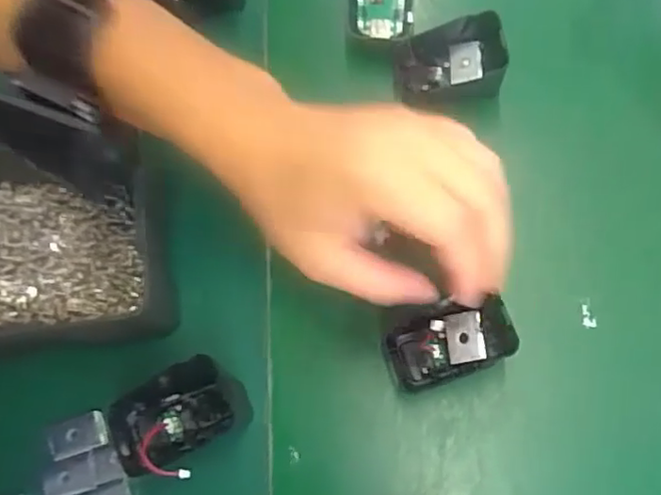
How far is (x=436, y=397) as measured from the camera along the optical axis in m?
0.35

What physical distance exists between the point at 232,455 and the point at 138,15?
226 mm

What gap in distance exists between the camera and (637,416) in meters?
0.37

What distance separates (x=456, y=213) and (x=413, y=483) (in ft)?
0.54

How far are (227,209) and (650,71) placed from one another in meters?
0.30

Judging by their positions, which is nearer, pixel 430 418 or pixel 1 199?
pixel 430 418

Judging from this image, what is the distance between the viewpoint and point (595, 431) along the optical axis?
1.267 ft

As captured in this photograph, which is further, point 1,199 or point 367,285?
point 1,199

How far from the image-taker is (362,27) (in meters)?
0.43

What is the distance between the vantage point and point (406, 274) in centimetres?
28.4

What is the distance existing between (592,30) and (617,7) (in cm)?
3.1

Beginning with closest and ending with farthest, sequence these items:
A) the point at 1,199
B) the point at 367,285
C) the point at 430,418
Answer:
the point at 367,285 < the point at 430,418 < the point at 1,199

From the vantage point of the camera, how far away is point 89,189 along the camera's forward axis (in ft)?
1.32

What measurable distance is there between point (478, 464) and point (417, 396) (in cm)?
5.2

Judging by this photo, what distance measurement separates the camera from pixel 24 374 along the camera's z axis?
37.3 cm

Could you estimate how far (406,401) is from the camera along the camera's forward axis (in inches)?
13.67

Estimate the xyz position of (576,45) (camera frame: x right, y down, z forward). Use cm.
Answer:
(17.3, -13.8, 42.6)

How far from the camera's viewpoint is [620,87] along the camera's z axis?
1.333 feet

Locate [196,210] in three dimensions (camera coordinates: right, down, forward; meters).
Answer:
(-0.078, -0.019, 0.399)

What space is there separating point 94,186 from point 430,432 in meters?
0.25

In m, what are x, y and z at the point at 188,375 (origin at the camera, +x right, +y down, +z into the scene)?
(-0.072, 0.070, 0.336)

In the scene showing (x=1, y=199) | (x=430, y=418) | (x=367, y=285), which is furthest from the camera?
(x=1, y=199)
